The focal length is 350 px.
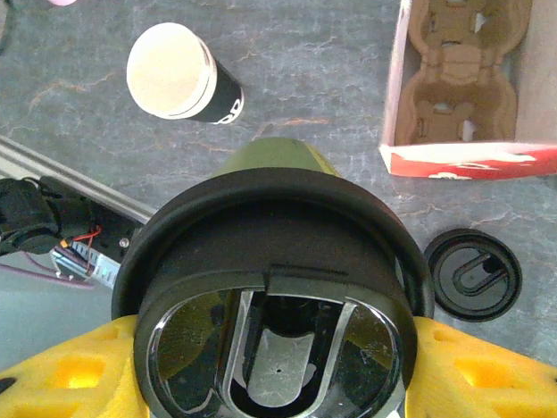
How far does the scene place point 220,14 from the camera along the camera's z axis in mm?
452

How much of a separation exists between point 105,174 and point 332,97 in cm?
35.2

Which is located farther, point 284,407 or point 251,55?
point 251,55

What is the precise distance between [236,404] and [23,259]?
0.659 metres

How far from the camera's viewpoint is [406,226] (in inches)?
15.55

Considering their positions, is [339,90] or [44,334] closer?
[339,90]

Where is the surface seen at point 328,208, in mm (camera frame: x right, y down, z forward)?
(12, 0, 85)

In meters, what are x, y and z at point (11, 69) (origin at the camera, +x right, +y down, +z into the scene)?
(-0.441, -0.231, 0.573)

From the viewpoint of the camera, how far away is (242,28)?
0.444 meters

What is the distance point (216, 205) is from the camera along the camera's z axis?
3.20 inches

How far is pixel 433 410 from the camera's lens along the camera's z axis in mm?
76

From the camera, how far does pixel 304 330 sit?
0.083 metres

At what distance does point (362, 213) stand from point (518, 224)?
1.184 feet

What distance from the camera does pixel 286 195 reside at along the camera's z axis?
0.268ft

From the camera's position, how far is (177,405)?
0.274 feet

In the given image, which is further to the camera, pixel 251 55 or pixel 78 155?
pixel 78 155

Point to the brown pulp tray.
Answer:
(465,67)
